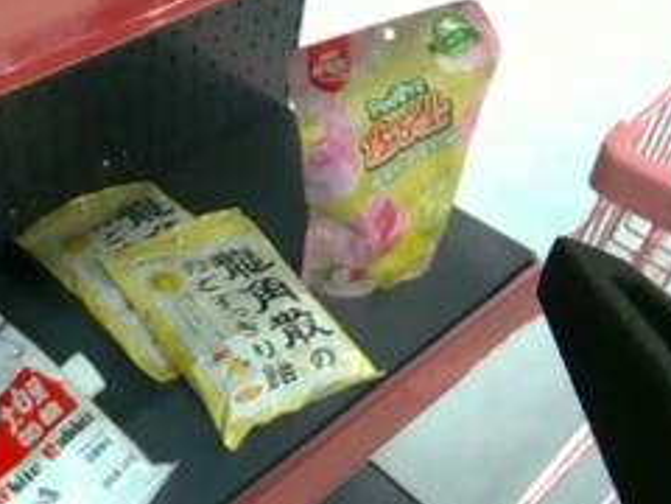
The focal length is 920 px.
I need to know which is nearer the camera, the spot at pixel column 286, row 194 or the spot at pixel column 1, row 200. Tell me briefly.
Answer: That's the spot at pixel column 1, row 200.
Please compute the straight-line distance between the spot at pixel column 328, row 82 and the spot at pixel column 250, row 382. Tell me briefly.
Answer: Straight line: 0.208 m.
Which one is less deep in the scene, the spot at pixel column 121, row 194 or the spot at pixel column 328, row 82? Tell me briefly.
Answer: It looks like the spot at pixel column 328, row 82 is nearer.
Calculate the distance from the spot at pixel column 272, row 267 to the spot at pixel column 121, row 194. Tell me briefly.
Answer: Close to 0.150 m.
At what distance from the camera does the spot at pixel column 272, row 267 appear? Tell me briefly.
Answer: 0.704 m.
